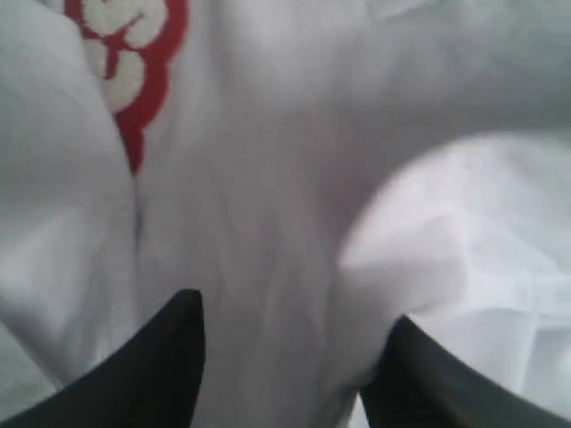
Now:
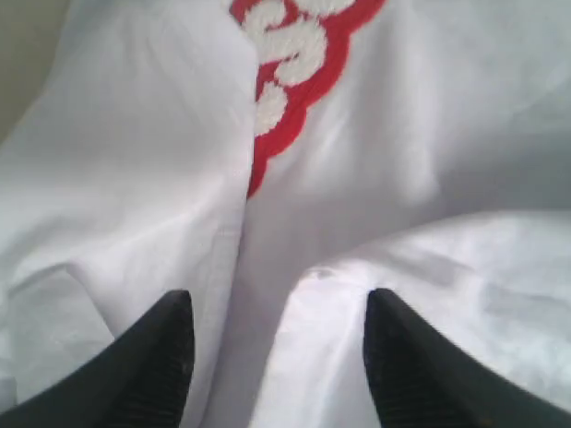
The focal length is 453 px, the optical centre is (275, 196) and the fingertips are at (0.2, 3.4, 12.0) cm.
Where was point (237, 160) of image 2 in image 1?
[103, 146]
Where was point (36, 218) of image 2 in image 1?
out of view
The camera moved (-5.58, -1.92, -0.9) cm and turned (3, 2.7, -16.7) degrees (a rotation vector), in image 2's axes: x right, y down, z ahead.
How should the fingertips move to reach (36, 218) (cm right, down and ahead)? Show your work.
Same point in image 1: out of view, so can't triangulate
Depth by eye ≈ 19.9 cm
Right of the camera = (x − centre x) × depth ÷ focal length = (36 − 275) × 19.9 ÷ 453 = -10.5 cm
Down from the camera = (y − centre y) × depth ÷ focal length = (218 − 196) × 19.9 ÷ 453 = 1.0 cm
From the fingertips = (right, down, depth) − fingertips = (-10.5, 1.0, 19.9) − (0.2, 3.4, 12.0) = (-10.7, -2.4, 7.9) cm
Would closing now pinch that exact spot? no
